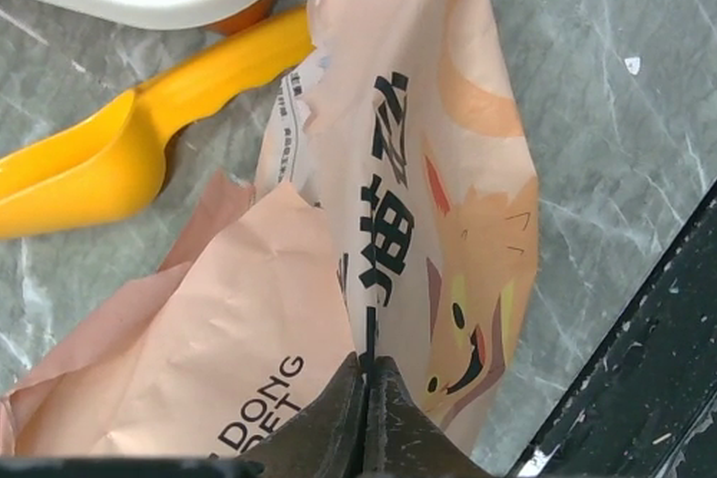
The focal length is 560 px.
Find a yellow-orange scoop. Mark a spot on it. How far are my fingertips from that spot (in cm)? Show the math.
Where the fingertips would meet: pixel (374, 367), depth ≈ 14.9 cm
Yellow-orange scoop: pixel (93, 174), depth ≈ 24.1 cm
Ahead = object depth - fingertip depth = 24.1 - 14.9 = 9.2 cm
Right of the fingertips ≈ -12.5 cm
Down from the fingertips ≈ -7.2 cm
Total distance = sqrt(ahead^2 + right^2 + down^2) = sqrt(9.2^2 + (-12.5)^2 + (-7.2)^2) = 17.1 cm
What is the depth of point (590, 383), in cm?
30.0
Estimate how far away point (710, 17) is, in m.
0.30
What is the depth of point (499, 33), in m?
0.29
